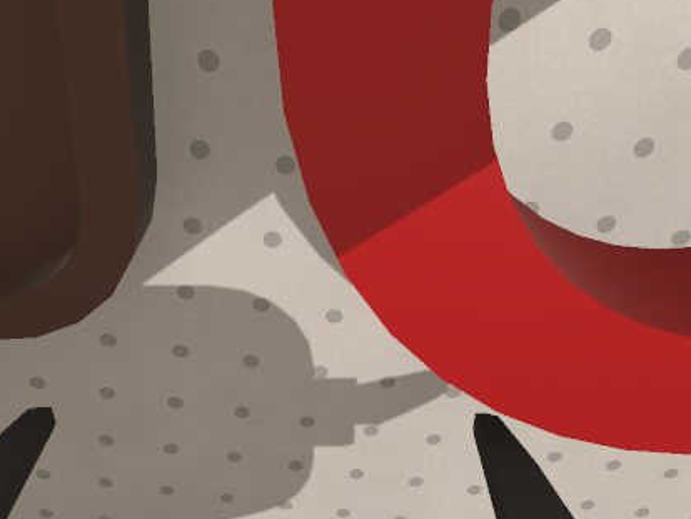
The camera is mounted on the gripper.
further back: point (543,444) or point (366,85): point (543,444)
point (304,326) depth: 10 cm
distant one of point (294,257), point (154,509): point (154,509)
point (666,418) depth (from camera): 8 cm
